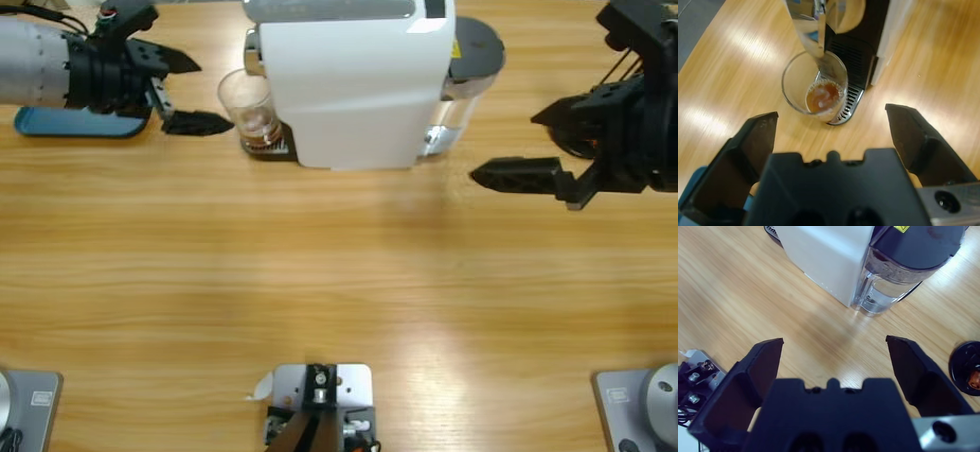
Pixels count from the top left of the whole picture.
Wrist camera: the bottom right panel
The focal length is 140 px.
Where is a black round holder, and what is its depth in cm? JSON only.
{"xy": [966, 367], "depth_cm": 27.2}
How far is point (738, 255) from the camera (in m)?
0.32
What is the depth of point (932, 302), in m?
0.30
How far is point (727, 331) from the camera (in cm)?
30.1
